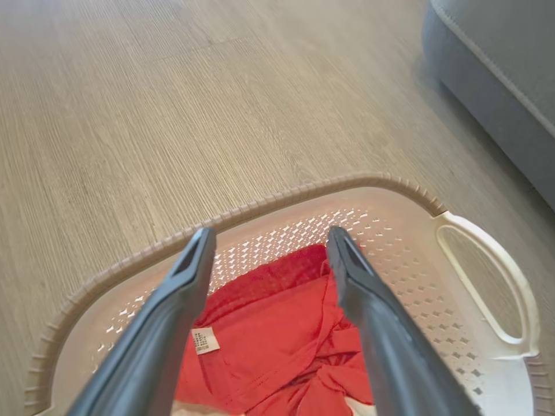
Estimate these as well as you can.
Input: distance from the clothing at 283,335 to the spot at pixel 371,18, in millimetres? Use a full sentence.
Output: The vector from the clothing at 283,335 to the spot at pixel 371,18 has a length of 607 mm.
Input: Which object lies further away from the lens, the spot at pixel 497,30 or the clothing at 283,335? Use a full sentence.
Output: Between the spot at pixel 497,30 and the clothing at 283,335, the greater distance from the camera belongs to the spot at pixel 497,30.
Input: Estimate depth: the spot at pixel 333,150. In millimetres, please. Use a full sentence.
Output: The camera sees the spot at pixel 333,150 at a depth of 418 mm.
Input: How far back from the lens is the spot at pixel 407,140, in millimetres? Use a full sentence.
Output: In this image, the depth of the spot at pixel 407,140 is roughly 448 mm.
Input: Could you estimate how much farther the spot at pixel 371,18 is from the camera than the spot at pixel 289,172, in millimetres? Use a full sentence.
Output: The depth gap between the spot at pixel 289,172 and the farther spot at pixel 371,18 is 159 mm.
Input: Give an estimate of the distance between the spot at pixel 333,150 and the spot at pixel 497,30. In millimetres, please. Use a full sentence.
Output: Measured in 3D, the distance from the spot at pixel 333,150 to the spot at pixel 497,30 is 253 mm.
